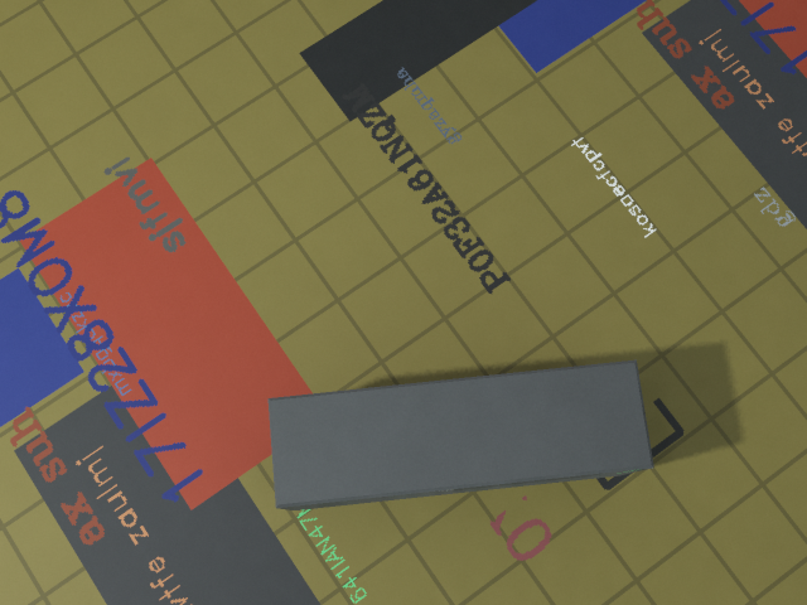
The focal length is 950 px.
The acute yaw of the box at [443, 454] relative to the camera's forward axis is 84 degrees.
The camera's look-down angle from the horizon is 77 degrees.
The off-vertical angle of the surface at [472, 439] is 90 degrees.
